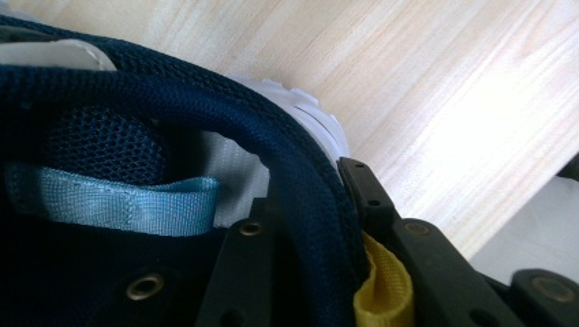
From where this photo was taken, how far away is the surface at x=276, y=138 (cm)?
7.6 cm
closest to cam between the surface at x=352, y=25 and the surface at x=555, y=179?
The surface at x=352, y=25
Estimate depth: the surface at x=485, y=150. I need it in cm.
17.6 cm
please estimate depth for the surface at x=511, y=36
I need it in cm.
16.2 cm
What's the depth of the surface at x=243, y=115 in this frame (cm)?
7.7 cm
If you measured straight from the surface at x=555, y=179 to the surface at x=511, y=36 with a ruler, what would you get (cm)?
27.1 cm
Estimate how far from the lens the surface at x=514, y=131 is. I need it in cm.
17.4 cm
What distance separates the surface at x=485, y=150 from the surface at x=514, y=131 (cm)?
2.0 cm
